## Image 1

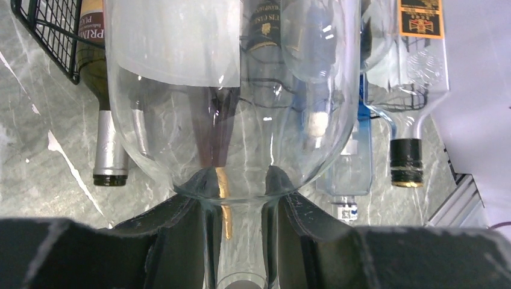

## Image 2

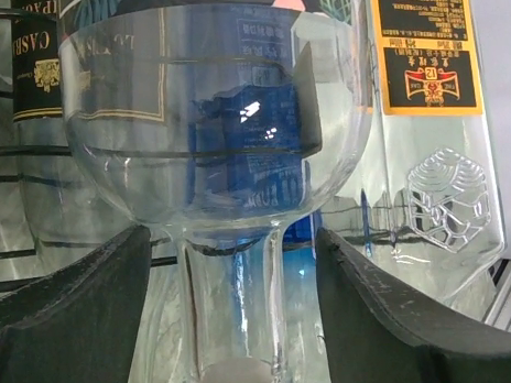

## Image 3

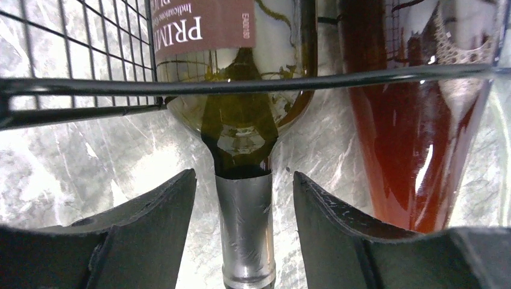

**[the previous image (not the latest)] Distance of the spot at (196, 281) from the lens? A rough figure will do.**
13 cm, roughly.

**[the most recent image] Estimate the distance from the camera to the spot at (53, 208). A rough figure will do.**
The depth is 17 cm.

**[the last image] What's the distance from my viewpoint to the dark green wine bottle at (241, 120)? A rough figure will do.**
Its depth is about 10 cm.

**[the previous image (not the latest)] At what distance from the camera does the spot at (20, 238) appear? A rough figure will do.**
Somewhere near 25 cm.

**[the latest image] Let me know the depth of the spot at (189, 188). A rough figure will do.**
That's 13 cm.

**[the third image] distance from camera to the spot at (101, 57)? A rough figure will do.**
I'd say 16 cm.

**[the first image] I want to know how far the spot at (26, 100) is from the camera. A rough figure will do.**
The depth is 25 cm.

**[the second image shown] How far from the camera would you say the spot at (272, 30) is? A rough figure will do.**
About 10 cm from the camera.

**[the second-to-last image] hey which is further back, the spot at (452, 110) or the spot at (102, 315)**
The spot at (452, 110) lies farther out.

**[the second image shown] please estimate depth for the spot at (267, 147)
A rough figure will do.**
The spot at (267, 147) sits about 11 cm away.

